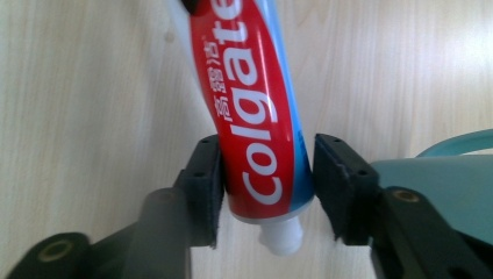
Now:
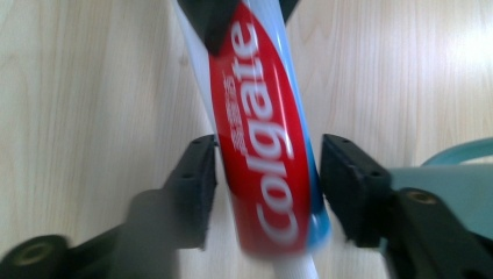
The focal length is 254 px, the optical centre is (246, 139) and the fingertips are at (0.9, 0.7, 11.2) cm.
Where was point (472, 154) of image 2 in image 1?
[469, 146]
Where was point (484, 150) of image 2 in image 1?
[481, 143]
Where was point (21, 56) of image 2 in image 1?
out of view
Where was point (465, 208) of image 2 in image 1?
[460, 198]
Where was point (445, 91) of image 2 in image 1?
[443, 84]
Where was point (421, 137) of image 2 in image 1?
[416, 129]
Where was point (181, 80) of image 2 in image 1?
[168, 58]
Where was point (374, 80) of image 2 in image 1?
[371, 69]
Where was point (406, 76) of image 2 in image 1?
[403, 66]
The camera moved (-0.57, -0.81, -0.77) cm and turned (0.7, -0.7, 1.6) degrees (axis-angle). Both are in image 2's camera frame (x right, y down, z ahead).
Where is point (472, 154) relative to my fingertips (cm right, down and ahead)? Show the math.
Match in image 1: (469, 146)
Lens distortion: small
Without the rotation = (469, 146) rotated by (-0.7, 0.7, -1.6) degrees = (475, 143)
Shift in y = 143 - 154 = -11 px
Pixels from centre = 143 - 139 = 4 px
Depth = (focal length · move down - pixels from centre · move ahead) / shift = (254 · (-0.81) - 4 · (-0.77)) / (-11) = (-205.74 - (-3.08)) / (-11) = -202.66 / (-11) = 18.4 cm
Right of the camera ≈ 16.6 cm
Down from the camera ≈ 1.1 cm
Offset = (right, down, depth) - fingertips = (16.6, 1.1, 18.4) - (0.9, 0.7, 11.2) = (15.7, 0.4, 7.2) cm
Is that point where the fingertips would close? no
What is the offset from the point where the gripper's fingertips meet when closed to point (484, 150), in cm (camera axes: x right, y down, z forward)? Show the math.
Match in image 1: (481, 143)
Lens distortion: small
Without the rotation = (481, 143) rotated by (-0.7, 0.7, -1.6) degrees = (487, 139)
Shift in y = 139 - 150 = -11 px
Pixels from centre = 139 - 139 = 0 px
Depth = (focal length · move down - pixels from centre · move ahead) / shift = (254 · (-0.81) - 0 · (-0.77)) / (-11) = (-205.74 - 0) / (-11) = -205.74 / (-11) = 18.7 cm
Right of the camera ≈ 17.7 cm
Down from the camera ≈ 0.8 cm
Offset = (right, down, depth) - fingertips = (17.7, 0.8, 18.7) - (0.9, 0.7, 11.2) = (16.8, 0.1, 7.5) cm
Is that point where the fingertips would close? no
